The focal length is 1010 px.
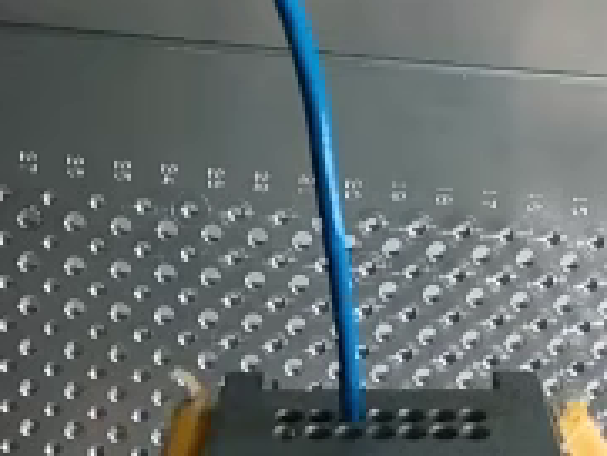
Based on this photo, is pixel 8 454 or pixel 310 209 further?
pixel 8 454

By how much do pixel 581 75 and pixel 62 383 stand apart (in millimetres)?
269

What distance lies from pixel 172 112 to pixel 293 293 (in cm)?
9.5

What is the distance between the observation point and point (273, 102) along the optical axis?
1.421ft

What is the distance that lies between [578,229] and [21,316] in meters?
0.252

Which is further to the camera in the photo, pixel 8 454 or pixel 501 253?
pixel 8 454

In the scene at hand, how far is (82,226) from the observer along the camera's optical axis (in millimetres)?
454

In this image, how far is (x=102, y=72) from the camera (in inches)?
17.08

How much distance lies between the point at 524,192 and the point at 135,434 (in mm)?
211

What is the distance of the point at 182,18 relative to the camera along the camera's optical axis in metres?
0.427

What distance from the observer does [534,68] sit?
0.424 metres

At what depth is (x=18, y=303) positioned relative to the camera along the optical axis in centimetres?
46.1

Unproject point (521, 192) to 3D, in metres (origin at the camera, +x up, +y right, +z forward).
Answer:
(0.015, 0.095, 0.437)

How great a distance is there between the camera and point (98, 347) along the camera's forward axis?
46.4cm

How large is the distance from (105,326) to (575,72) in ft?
0.769

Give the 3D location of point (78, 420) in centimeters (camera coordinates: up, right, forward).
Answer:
(-9.0, -10.5, 47.3)

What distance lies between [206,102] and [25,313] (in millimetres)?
127

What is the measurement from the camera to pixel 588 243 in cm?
44.0

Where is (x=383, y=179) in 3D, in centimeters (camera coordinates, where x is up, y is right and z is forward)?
(2.1, 3.5, 43.8)

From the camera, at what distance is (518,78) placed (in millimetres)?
425
